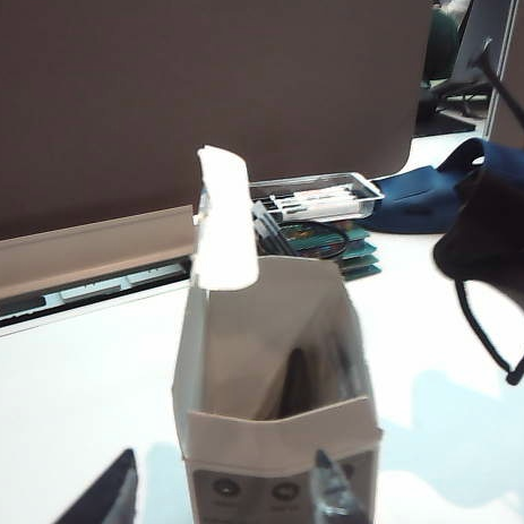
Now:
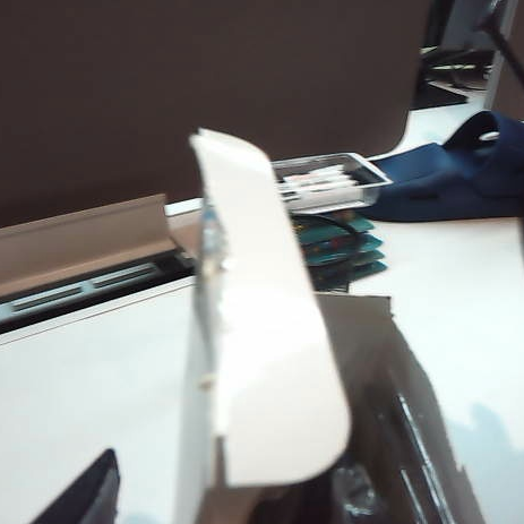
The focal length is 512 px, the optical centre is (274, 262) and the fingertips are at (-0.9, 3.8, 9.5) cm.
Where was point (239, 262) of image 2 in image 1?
[216, 211]
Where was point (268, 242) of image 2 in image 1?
[234, 205]
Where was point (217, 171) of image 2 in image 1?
[210, 169]
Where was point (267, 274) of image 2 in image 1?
[230, 219]
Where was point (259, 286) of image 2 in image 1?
[225, 223]
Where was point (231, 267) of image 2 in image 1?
[211, 213]
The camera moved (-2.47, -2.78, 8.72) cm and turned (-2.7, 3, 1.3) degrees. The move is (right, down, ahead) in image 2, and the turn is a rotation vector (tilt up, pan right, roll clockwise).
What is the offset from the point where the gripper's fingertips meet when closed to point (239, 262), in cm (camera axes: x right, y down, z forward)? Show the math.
In image 1: (216, 211)
Lens distortion: small
Corrected for the turn = (216, 211) rotated by (2.7, -3, -1.3) degrees = (187, 188)
Parallax in y = 188 - 262 = -74 px
Pixels from centre = 188 - 262 = -74 px
Depth = (focal length * move down - pixels from centre * move ahead) / parallax = (512 * (-2.78) - (-74) * 8.72) / (-74) = (-1423.36 - (-645.28)) / (-74) = -778.08 / (-74) = 10.5 cm
Right of the camera = (x - centre x) * depth / focal length = (239 - 274) * 10.5 / 512 = -0.7 cm
Down from the camera = (y - centre y) * depth / focal length = (262 - 262) * 10.5 / 512 = 0.0 cm
From the fingertips = (right, down, depth) - fingertips = (-0.7, 0.0, 10.5) - (-0.9, 3.8, 9.5) = (0.2, -3.8, 1.0) cm
Between the fingers? no
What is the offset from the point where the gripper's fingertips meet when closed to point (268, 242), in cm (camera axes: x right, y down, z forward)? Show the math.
In image 1: (234, 205)
Lens distortion: small
Corrected for the turn = (234, 205) rotated by (2.7, -3, -1.3) degrees = (205, 181)
Parallax in x = 205 - 268 = -63 px
Pixels from centre = 205 - 274 = -69 px
Depth = (focal length * move right - pixels from centre * move ahead) / parallax = (512 * (-2.47) - (-69) * 8.72) / (-63) = (-1264.64 - (-601.68)) / (-63) = -662.96 / (-63) = 10.5 cm
Right of the camera = (x - centre x) * depth / focal length = (268 - 274) * 10.5 / 512 = -0.1 cm
Down from the camera = (y - centre y) * depth / focal length = (242 - 262) * 10.5 / 512 = -0.4 cm
From the fingertips = (right, down, depth) - fingertips = (-0.1, -0.4, 10.5) - (-0.9, 3.8, 9.5) = (0.8, -4.2, 1.0) cm
Between the fingers? no
